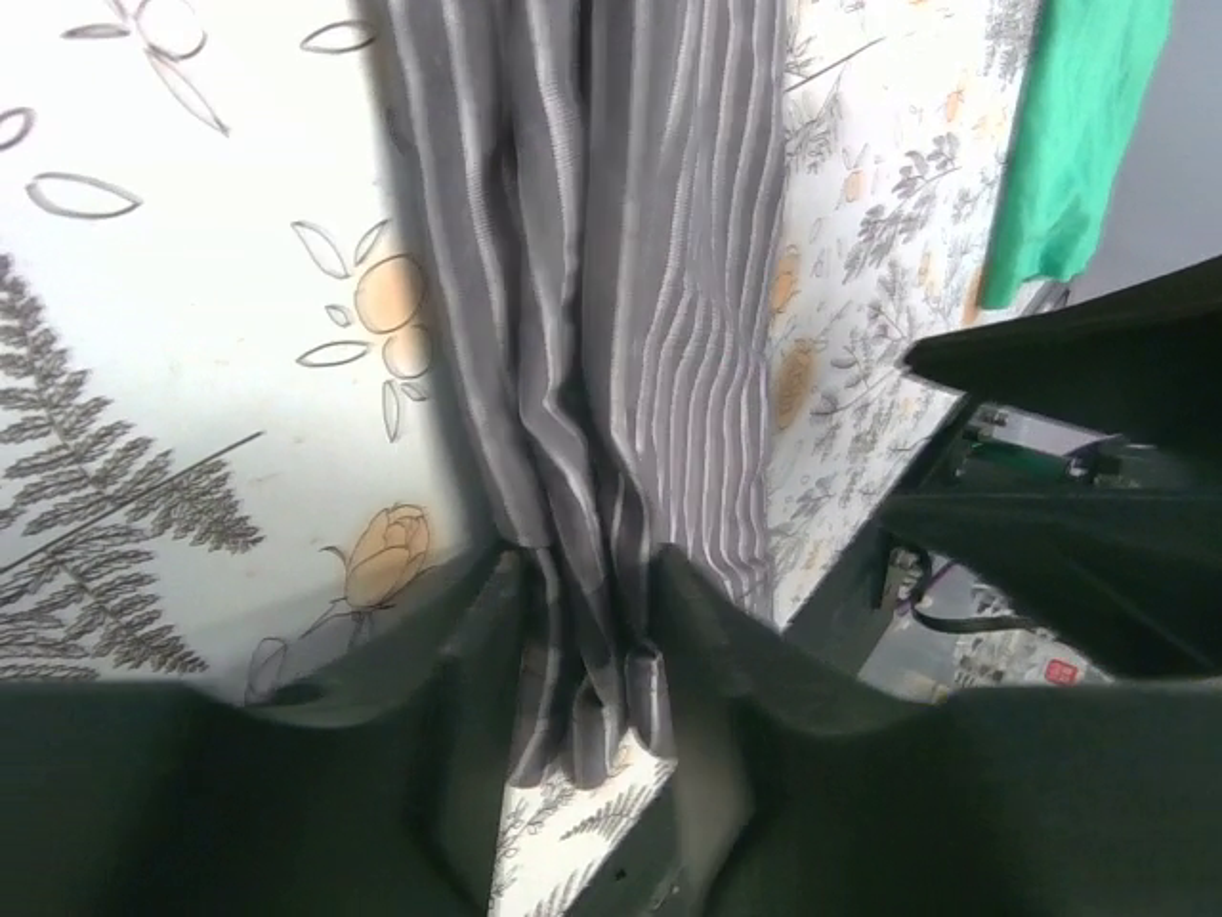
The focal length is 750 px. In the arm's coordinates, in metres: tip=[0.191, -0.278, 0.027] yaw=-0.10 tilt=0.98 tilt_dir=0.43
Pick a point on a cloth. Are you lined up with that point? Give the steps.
Cloth: pixel (1096, 48)
Spot straight below the gripper: (589, 555)
Error right in the picture ≈ 0.380 m
Error up in the picture ≈ 0.109 m
Picture right, in the arm's axes = (cos(yaw), sin(yaw)) = (cos(-0.10), sin(-0.10)) = (0.995, -0.100)
Picture up, in the arm's axes = (-sin(yaw), cos(yaw)) = (0.100, 0.995)
Move = error right × picture right + error up × picture up = 0.380 × (0.995, -0.100) + 0.109 × (0.100, 0.995) = (0.389, 0.070) m
Goal = tip + move = (0.191, -0.278) + (0.389, 0.070) = (0.580, -0.208) m
Distance to move = √(0.389² + 0.070²) = 0.395 m
Lined up (within 0.02 m)? 0.395 ≥ 0.02, so no
